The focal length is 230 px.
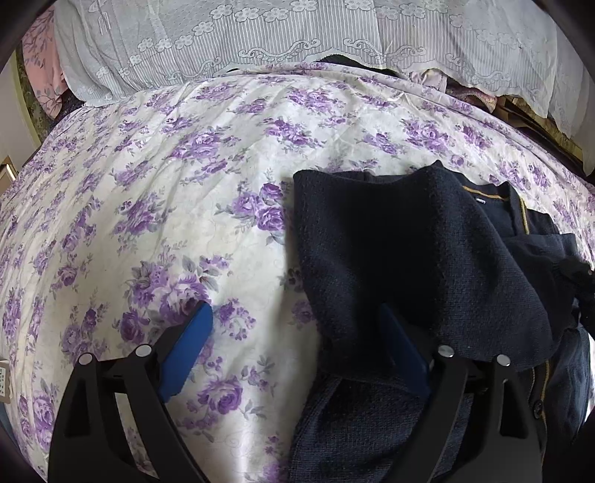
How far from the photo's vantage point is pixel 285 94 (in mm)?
256

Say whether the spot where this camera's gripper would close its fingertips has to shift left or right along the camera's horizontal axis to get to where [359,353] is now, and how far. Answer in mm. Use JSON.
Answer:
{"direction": "right", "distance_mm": 31}

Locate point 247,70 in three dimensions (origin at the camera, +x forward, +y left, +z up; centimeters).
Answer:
(37.3, 10.0, 36.5)

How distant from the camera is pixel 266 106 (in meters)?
0.237

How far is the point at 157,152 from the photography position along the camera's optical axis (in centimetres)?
20.3

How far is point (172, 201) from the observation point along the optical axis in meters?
0.152

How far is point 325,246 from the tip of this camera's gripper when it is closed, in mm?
38

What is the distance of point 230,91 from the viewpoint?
27.6 cm

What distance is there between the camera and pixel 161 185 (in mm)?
165

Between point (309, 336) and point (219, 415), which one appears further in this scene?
point (309, 336)

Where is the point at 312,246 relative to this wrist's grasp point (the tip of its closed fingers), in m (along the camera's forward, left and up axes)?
(0.001, -0.011, 0.033)

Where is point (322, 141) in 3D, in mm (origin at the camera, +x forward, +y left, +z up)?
(217, -29, 105)

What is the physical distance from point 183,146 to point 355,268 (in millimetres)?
203

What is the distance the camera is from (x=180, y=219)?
14.0 centimetres

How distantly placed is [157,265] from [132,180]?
12.2 centimetres

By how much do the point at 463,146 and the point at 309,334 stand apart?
309 mm

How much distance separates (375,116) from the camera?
249 mm

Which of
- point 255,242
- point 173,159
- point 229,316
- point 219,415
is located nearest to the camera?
point 219,415

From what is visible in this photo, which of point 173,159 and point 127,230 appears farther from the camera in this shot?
point 173,159

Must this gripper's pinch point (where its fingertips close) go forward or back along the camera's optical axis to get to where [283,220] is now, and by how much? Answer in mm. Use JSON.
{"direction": "forward", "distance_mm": 22}

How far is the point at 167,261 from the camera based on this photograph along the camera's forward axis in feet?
0.396

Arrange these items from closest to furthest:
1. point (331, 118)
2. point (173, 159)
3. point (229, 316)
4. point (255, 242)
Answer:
point (229, 316), point (255, 242), point (173, 159), point (331, 118)

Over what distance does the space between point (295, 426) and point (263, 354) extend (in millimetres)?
41

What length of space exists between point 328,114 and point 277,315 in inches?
9.39

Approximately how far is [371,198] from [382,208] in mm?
11

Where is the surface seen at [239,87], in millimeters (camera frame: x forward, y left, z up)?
(280, 84, 237)

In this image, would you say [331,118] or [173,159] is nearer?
[173,159]
